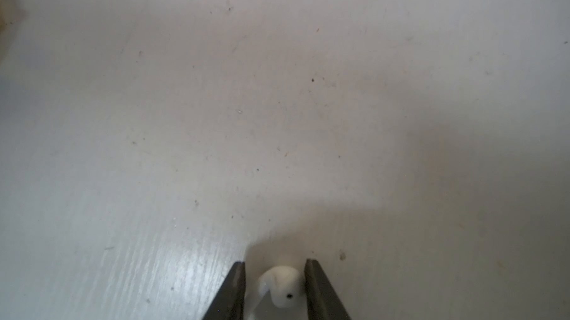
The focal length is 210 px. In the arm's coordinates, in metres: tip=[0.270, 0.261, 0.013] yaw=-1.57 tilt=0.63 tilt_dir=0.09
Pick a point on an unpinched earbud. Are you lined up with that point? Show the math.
Unpinched earbud: pixel (284, 288)
Spot straight below the gripper: (272, 271)
Offset right in the picture ≈ 0.005 m
Offset up in the picture ≈ -0.006 m
Picture right, in the arm's axes = (cos(yaw), sin(yaw)) = (cos(-1.57), sin(-1.57)) = (0.001, -1.000)
Picture up, in the arm's axes = (-sin(yaw), cos(yaw)) = (1.000, 0.001)
Move = offset right * picture right + offset up * picture up = 0.005 * (0.001, -1.000) + (-0.006) * (1.000, 0.001) = (-0.006, -0.005) m
Target = tip + move = (0.270, 0.261) + (-0.006, -0.005) = (0.264, 0.256) m
Distance to move = sqrt((-0.006)^2 + (-0.005)^2) = 0.008 m
Lined up (within 0.02 m)? 0.008 < 0.02, so yes
